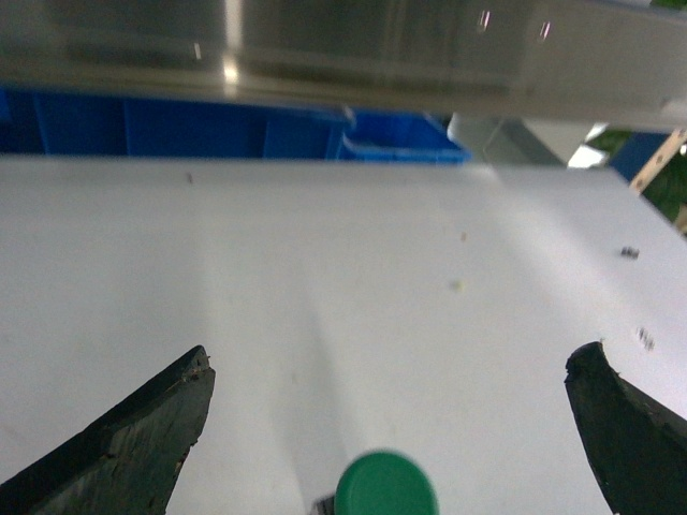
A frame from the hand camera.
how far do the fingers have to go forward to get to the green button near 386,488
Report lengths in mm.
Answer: 22 mm from the fingertips.
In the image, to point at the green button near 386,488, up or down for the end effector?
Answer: It's down.
